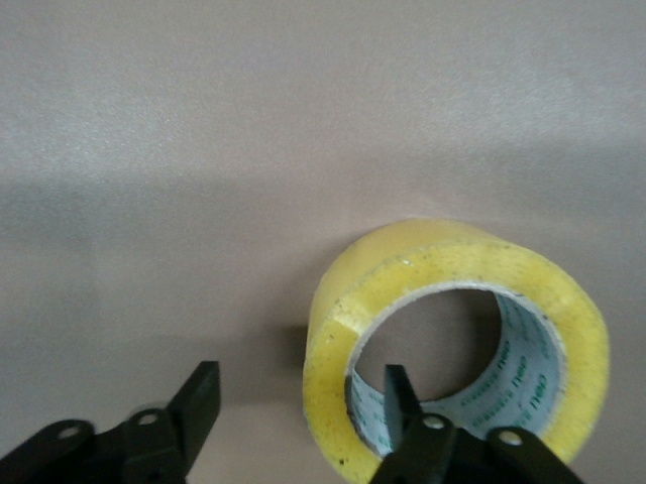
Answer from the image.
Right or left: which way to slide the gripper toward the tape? Right.
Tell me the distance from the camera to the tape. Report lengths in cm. 14.4 centimeters.
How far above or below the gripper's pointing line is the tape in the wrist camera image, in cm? Up: 1.3 centimeters.
